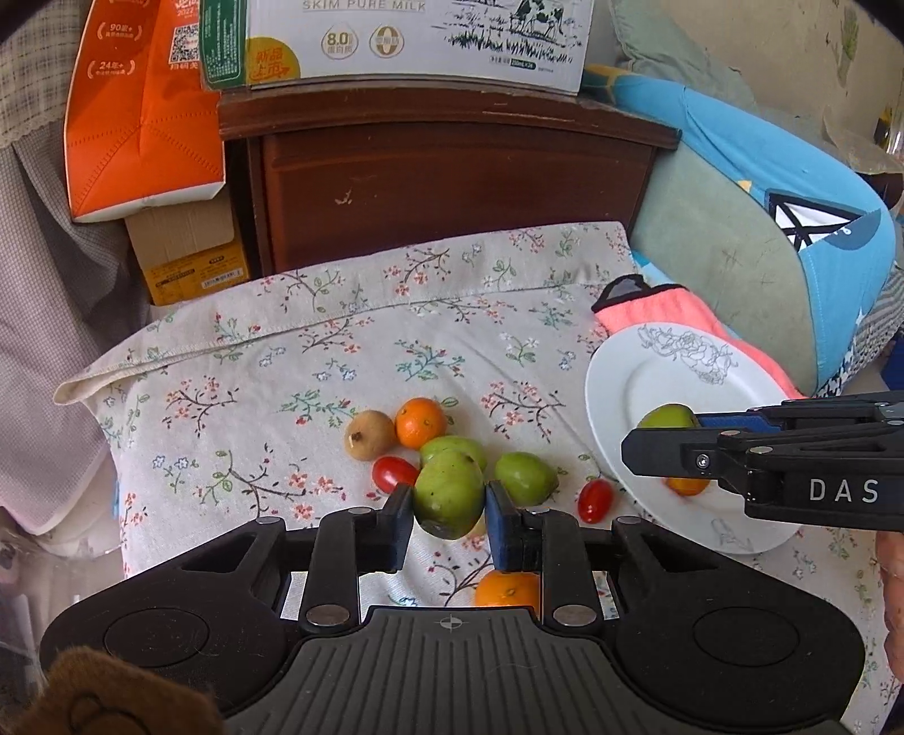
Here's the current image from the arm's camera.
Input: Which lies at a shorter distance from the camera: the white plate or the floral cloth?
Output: floral cloth
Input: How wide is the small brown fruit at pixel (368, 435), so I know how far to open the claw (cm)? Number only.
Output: 3.1
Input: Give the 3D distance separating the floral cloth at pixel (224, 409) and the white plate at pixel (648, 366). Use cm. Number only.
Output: 31.1
